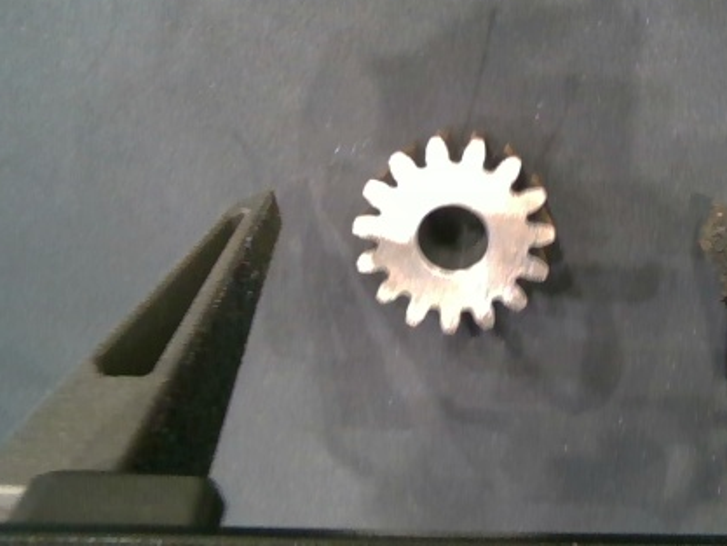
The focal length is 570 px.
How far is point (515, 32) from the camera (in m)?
0.130
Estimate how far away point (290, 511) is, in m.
0.170
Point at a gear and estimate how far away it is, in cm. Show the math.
Position in the image: (447, 189)
Endpoints: (356, 234), (553, 234)
Apparent span = 553 - 356 = 197 px
Actual span ≈ 4.3 cm
Distance = focal length * actual span / apparent span = 570 * 4.3 / 197 = 12.4 cm
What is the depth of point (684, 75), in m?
0.130
